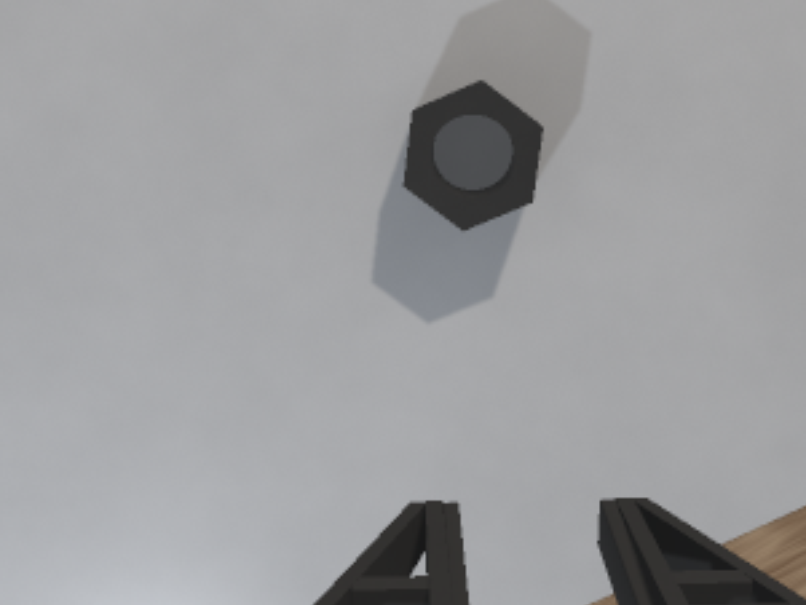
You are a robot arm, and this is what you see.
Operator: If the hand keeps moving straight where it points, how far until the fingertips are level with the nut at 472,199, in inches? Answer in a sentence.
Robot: The nut at 472,199 lies ahead of the gripper tips, along the gripper axis, by 7.1 inches.
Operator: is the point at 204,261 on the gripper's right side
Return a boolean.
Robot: False
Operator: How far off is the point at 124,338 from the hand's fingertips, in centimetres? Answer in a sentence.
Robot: From the fingertips, the distance to the point at 124,338 comes to 23.6 centimetres.
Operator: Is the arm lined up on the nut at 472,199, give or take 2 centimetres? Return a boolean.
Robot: True
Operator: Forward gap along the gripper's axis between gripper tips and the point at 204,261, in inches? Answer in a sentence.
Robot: Along the tool axis, the point at 204,261 sits beyond the tool tip by 8.0 inches.
